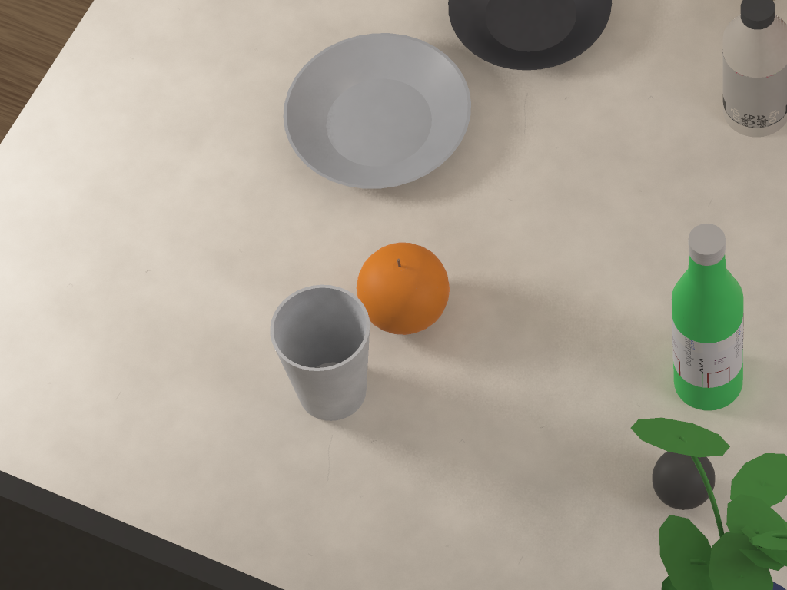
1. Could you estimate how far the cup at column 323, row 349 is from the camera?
about 3.03 m
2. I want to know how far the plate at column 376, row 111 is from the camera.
about 3.19 m
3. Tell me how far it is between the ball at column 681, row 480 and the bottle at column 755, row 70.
about 0.39 m
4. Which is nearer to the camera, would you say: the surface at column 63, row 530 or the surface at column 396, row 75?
the surface at column 63, row 530
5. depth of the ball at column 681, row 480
about 2.91 m
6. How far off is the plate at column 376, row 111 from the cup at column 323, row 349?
about 0.27 m
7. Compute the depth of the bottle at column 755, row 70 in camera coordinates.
about 3.05 m
